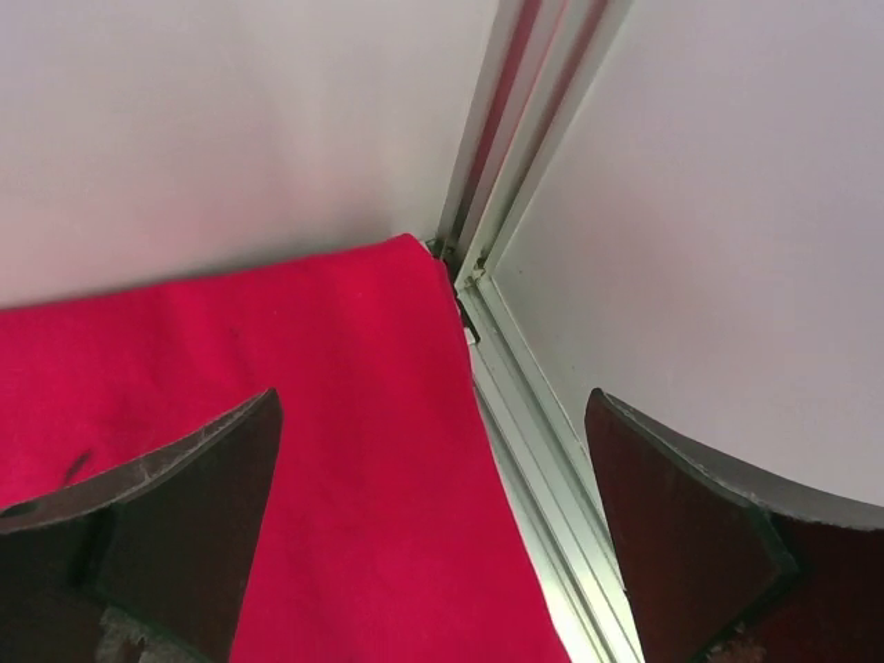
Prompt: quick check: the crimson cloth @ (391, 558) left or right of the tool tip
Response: left

